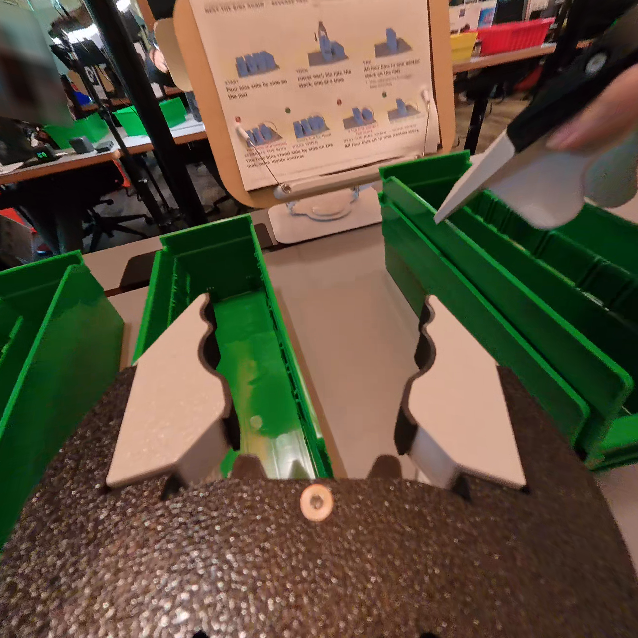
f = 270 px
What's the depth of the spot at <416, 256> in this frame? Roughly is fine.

around 26 cm

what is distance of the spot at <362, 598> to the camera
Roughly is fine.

around 4 cm

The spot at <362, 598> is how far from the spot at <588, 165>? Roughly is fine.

around 20 cm

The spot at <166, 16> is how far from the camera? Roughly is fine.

around 107 cm

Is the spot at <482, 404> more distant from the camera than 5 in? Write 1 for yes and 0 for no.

0

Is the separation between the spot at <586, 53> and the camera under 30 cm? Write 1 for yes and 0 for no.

1

